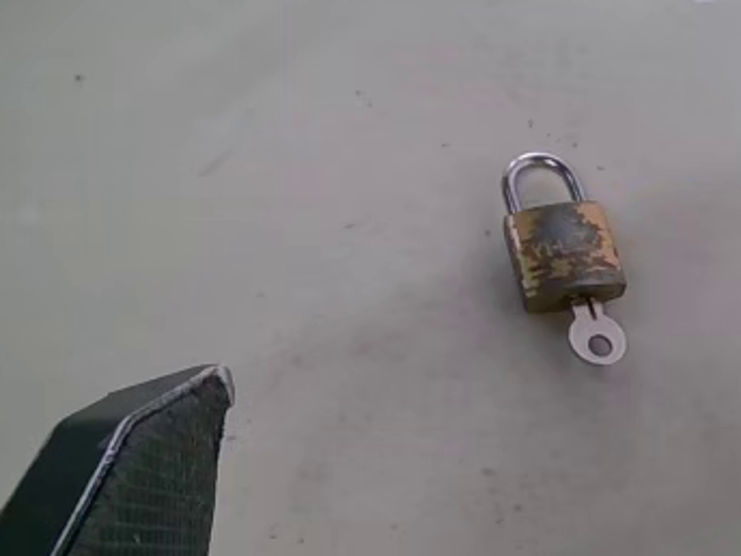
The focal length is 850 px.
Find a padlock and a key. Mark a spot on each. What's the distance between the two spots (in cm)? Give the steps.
Padlock: at (563, 248), depth ≈ 19.6 cm
Key: at (597, 330), depth ≈ 19.5 cm
Offset across the image ≈ 2.0 cm
Depth offset = 19.6 − 19.5 = 0.1 cm
Total distance = √(offset across the image² + depth offset²) = √(2.0² + 0.1²) = 2.0 cm
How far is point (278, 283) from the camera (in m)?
0.204
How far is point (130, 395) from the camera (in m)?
0.084
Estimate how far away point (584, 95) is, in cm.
23.6
